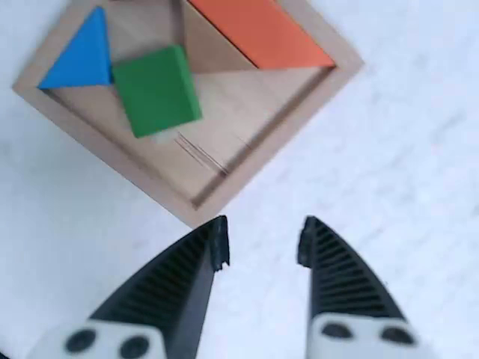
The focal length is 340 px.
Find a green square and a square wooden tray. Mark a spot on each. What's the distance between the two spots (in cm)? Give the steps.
Green square: pixel (153, 82), depth ≈ 17.3 cm
Square wooden tray: pixel (191, 167), depth ≈ 19.1 cm
Gap in the image plane ≈ 4.6 cm
Depth gap = 19.1 - 17.3 = 1.8 cm
Straight-line distance = √(gap in the image plane² + depth gap²) = √(4.6² + 1.8²) = 4.9 cm
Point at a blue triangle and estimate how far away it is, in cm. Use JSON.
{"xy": [84, 65], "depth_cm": 16.9}
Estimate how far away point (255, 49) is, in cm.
17.2
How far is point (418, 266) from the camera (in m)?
0.218
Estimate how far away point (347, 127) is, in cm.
18.9
